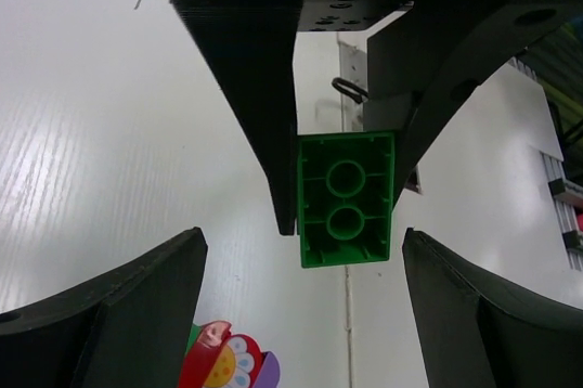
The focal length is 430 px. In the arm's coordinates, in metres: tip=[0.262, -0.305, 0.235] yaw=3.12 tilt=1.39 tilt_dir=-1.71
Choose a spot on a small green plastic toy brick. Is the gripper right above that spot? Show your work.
Small green plastic toy brick: pixel (345, 168)
Going straight down, the gripper lands at: (150, 333)
Offset right in the picture ≈ 0.005 m
Offset up in the picture ≈ 0.021 m
Picture right, in the arm's axes = (cos(yaw), sin(yaw)) = (cos(3.12), sin(3.12)) = (-1.000, 0.022)
Picture up, in the arm's axes = (-sin(yaw), cos(yaw)) = (-0.022, -1.000)
Move = offset right × picture right + offset up × picture up = 0.005 × (-1.000, 0.022) + 0.021 × (-0.022, -1.000) = (-0.005, -0.021) m
Target = tip + move = (0.262, -0.305) + (-0.005, -0.021) = (0.257, -0.326) m
Distance to move = √((-0.005)² + (-0.021)²) = 0.022 m
Lined up (within 0.02 m)? 0.022 ≥ 0.02, so no
